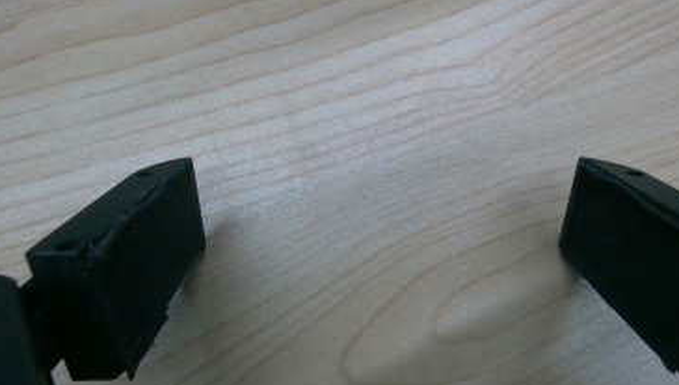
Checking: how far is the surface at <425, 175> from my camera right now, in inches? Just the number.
4
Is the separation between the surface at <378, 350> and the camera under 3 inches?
no
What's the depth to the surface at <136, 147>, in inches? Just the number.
4
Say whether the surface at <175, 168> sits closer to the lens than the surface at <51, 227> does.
yes
